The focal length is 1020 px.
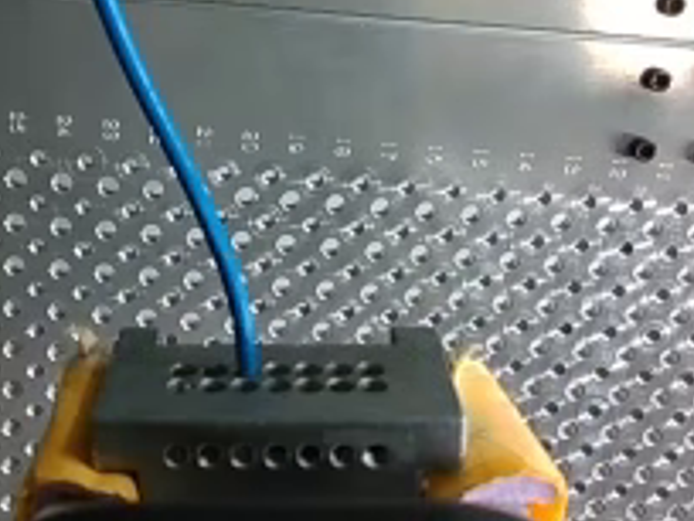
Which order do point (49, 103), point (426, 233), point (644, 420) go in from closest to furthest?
point (49, 103) < point (426, 233) < point (644, 420)

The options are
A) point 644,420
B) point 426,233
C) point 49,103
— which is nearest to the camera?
point 49,103

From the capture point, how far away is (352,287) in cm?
46.2

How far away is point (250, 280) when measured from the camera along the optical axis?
45.6 centimetres

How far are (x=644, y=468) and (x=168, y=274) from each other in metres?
0.25

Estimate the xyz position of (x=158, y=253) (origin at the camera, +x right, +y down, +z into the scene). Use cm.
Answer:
(-8.4, -0.3, 44.8)

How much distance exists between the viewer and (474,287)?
467 millimetres

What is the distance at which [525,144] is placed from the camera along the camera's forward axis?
0.45 meters

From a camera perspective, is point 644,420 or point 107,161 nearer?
point 107,161

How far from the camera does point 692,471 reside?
50.9cm

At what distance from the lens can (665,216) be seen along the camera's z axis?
1.522 ft

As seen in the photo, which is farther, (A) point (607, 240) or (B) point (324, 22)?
(A) point (607, 240)

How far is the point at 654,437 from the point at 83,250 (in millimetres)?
282

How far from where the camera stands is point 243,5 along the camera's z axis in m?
0.42

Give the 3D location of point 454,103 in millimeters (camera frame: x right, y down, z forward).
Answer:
(45, -66, 440)

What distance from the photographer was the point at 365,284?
1.514 ft

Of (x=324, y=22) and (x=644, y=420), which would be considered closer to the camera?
(x=324, y=22)

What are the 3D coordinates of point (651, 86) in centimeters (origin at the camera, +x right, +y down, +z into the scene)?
(12.6, -7.2, 44.1)

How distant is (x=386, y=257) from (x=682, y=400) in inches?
6.18

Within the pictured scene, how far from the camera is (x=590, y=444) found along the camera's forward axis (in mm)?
498

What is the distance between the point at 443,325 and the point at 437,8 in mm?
141

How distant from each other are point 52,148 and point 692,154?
10.82 inches

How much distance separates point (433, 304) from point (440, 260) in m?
0.02
